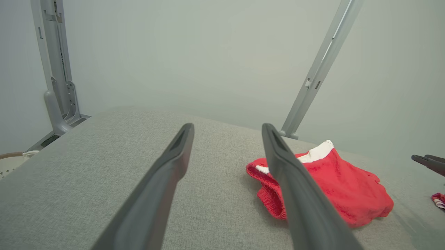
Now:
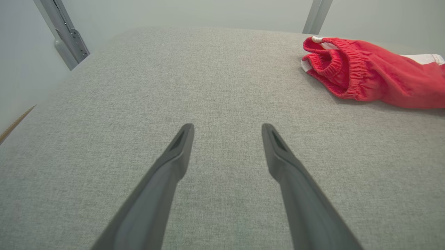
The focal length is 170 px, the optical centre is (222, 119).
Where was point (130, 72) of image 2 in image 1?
[103, 173]
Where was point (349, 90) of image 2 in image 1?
hidden
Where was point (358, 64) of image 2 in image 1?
hidden
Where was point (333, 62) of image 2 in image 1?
hidden
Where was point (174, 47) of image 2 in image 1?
[158, 144]
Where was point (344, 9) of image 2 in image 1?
[318, 114]
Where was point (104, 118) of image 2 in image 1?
[54, 242]
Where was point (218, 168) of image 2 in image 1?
out of view
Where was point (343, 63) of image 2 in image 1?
hidden
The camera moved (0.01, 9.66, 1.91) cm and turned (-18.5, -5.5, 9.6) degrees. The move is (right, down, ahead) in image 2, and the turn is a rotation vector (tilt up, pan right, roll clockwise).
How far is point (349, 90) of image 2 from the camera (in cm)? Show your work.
In image 1: hidden, so can't triangulate
Estimated depth ~ 21.1 cm
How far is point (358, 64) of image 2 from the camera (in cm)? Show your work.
In image 1: hidden, so can't triangulate
Estimated depth ~ 20.3 cm
